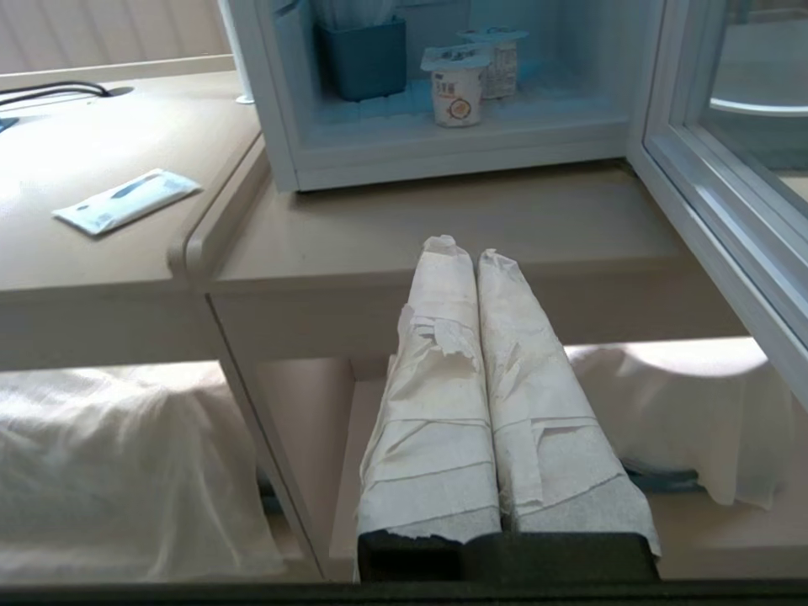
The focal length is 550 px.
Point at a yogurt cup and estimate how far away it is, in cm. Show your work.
Location: (454, 64)
Opposite edges: (456, 46), (456, 126)
Size in the image = 126 - 46 = 80 px
Physical size: about 7.3 cm
Depth = focal length * physical size / size in the image = 550 * 7.3 / 80 = 50.2 cm
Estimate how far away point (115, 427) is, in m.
0.765
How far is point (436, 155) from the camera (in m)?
0.529
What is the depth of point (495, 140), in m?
0.525
